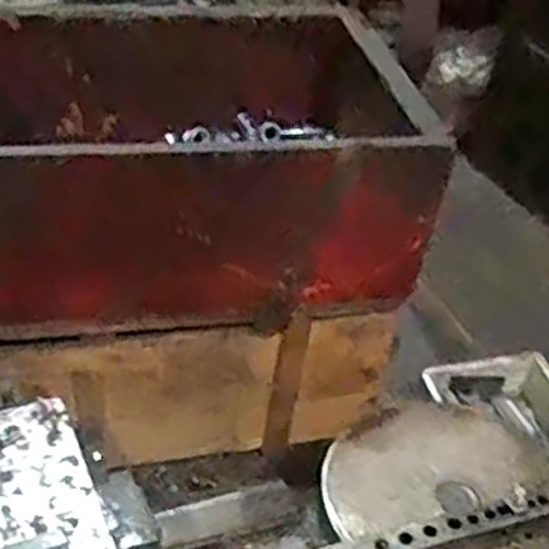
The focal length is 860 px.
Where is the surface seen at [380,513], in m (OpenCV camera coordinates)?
(0.074, 0.165, 0.589)

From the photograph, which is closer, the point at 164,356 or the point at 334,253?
the point at 334,253

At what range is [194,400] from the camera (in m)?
0.76

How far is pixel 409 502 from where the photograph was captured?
598mm

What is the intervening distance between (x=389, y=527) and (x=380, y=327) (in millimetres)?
212

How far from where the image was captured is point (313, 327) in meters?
0.71

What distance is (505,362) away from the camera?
86.8cm

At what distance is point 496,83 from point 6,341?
2.18 meters

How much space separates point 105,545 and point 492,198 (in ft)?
8.08

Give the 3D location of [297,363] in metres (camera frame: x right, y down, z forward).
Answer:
(0.019, 0.076, 0.729)

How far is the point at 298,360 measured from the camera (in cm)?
72.7

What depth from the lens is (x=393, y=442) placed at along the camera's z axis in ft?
2.09

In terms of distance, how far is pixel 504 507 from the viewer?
58.4 centimetres

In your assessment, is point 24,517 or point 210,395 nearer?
point 24,517

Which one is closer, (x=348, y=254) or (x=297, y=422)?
(x=348, y=254)

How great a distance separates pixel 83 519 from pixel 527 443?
34.6 cm

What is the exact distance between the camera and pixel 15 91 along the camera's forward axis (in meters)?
0.77

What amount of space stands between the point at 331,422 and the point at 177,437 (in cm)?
14.2

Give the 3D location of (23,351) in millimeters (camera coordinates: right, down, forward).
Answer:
(-192, 59, 648)

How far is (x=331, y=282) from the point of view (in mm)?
691

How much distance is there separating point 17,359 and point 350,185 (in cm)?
28.0

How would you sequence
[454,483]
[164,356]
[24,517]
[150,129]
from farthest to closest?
[150,129] > [164,356] > [454,483] > [24,517]

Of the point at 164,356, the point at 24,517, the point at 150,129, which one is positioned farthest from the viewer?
the point at 150,129
